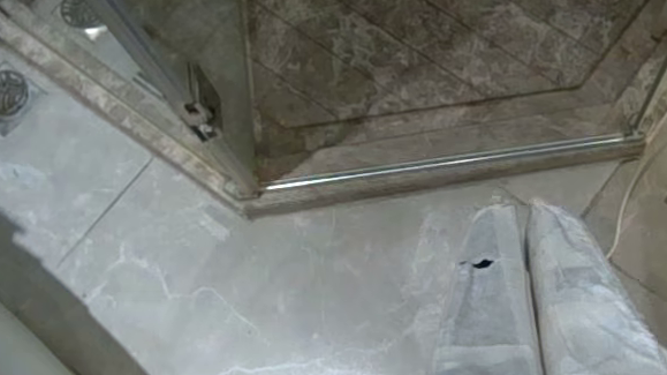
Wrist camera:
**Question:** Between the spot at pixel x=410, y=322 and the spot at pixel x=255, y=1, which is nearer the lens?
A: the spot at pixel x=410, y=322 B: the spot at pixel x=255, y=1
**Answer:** A

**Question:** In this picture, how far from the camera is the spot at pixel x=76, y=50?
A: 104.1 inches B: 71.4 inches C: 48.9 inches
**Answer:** C

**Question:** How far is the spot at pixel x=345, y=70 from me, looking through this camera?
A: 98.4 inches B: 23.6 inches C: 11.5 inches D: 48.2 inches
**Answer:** D

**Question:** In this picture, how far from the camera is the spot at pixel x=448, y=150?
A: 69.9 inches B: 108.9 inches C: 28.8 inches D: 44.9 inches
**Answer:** D

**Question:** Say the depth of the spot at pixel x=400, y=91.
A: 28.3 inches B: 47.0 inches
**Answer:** B

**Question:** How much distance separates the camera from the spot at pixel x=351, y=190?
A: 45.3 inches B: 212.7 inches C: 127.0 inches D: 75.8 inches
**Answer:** A

